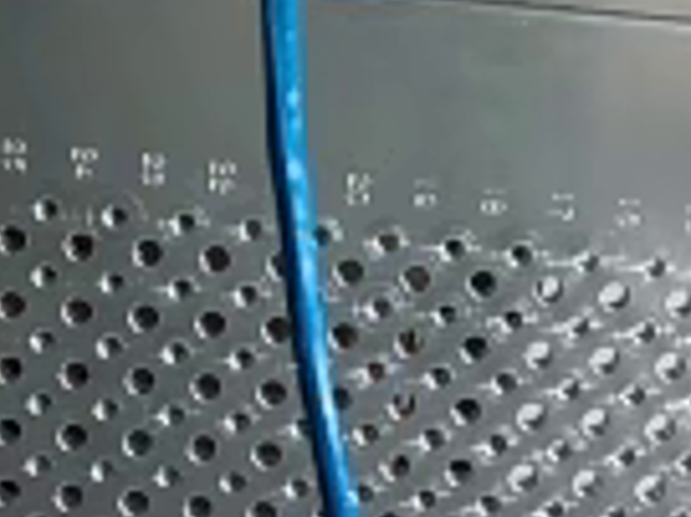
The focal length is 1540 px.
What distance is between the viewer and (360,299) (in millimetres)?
459

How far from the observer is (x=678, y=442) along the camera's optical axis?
469mm

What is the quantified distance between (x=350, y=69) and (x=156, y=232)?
7.4 centimetres

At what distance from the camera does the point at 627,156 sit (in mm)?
449

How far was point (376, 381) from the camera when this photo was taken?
466 millimetres

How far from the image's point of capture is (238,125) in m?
0.45

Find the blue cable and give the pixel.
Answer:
(294, 145)

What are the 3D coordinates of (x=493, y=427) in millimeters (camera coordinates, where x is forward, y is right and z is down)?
(468, 46, 52)

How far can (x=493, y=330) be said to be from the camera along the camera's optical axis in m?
0.46

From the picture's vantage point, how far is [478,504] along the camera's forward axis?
1.555 ft

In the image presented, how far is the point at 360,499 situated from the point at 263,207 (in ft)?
0.32

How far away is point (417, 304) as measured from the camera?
460mm

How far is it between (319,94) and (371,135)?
1.9cm

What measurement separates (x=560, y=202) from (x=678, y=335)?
55 mm

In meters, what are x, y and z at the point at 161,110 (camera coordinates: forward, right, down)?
(0.448, -0.053, -0.042)
